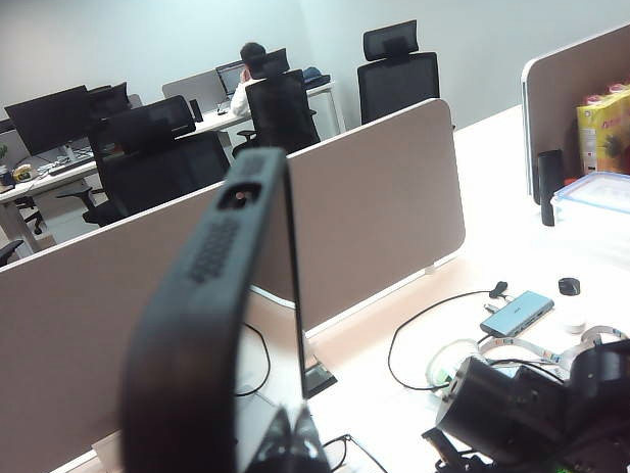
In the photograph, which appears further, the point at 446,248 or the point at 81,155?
the point at 81,155

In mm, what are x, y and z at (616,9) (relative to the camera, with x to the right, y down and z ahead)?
(1437, -1082, 2201)

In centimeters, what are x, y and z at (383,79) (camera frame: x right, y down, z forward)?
(39.2, -90.2, 267.0)

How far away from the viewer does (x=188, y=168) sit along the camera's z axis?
2165 millimetres

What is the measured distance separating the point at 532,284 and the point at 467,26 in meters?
2.702

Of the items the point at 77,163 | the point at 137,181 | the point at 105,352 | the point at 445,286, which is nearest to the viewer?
the point at 105,352

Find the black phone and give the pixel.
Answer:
[203, 331]

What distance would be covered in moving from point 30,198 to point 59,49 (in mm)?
1401

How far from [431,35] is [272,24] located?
6.532 feet

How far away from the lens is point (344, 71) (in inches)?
181.43

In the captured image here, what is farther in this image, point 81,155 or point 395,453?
point 81,155

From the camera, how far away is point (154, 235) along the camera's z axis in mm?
702

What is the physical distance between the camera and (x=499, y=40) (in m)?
2.869

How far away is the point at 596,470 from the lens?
0.283m

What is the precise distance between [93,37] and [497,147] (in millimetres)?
3905

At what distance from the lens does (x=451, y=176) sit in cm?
93.5

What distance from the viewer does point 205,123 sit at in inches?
146.71

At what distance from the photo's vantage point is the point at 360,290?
91.0 cm
